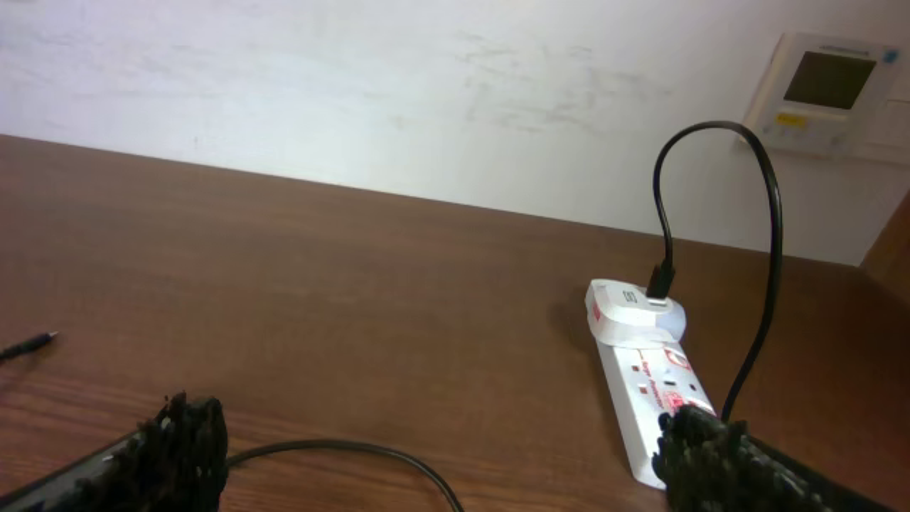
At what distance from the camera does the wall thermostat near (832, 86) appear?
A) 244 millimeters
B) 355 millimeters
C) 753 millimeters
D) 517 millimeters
D)
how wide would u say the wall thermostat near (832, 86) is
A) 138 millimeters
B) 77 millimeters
A)
